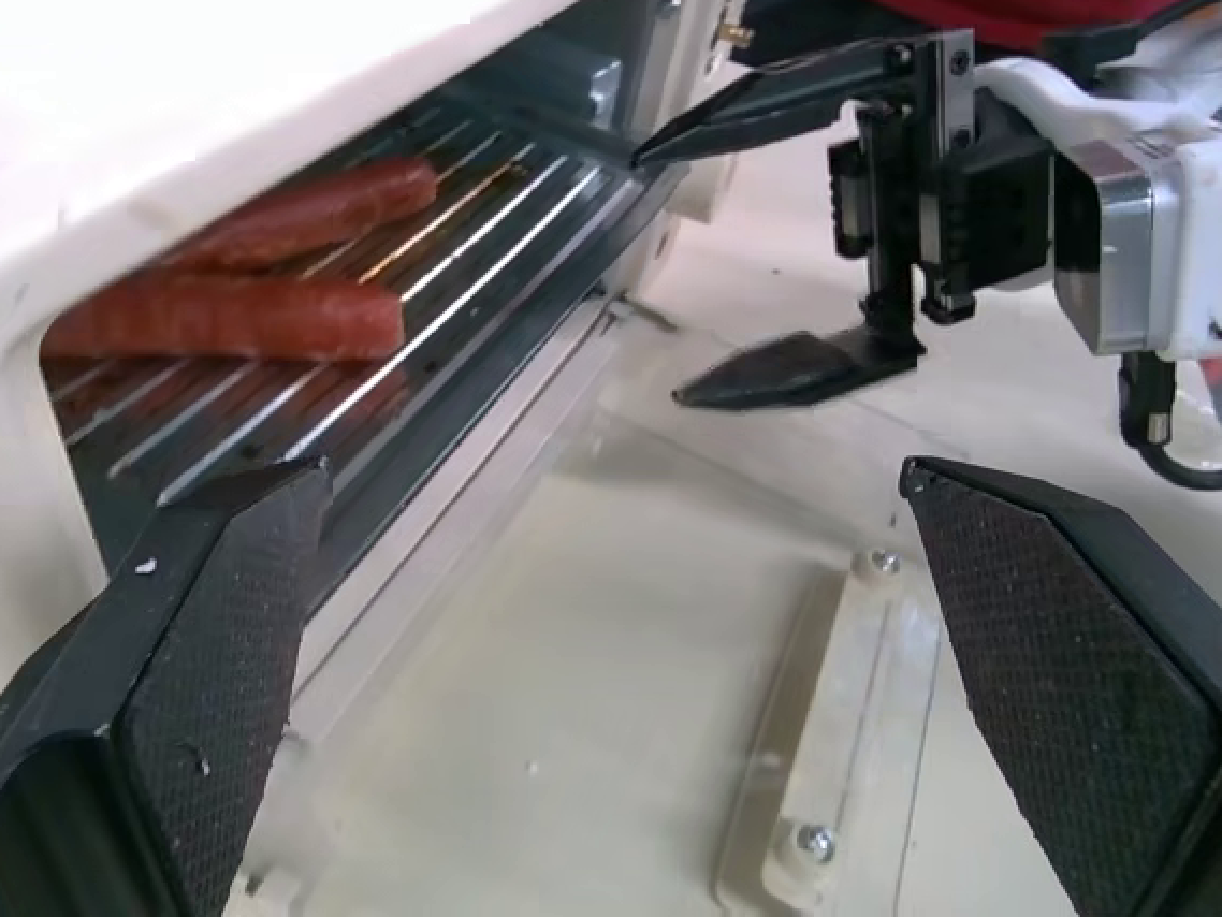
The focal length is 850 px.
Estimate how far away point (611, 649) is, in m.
0.27
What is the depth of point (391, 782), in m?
0.23
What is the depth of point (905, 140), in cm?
22.5
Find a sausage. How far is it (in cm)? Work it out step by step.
Location: (155, 314)
Edge pixels: (222, 355), (223, 276)
Apparent span = sqrt((223 - 222)^2 + (355 - 276)^2) = 79 px
Actual span ≈ 2.0 cm
Depth = focal length * actual span / apparent span = 850 * 2.0 / 79 = 21.5 cm
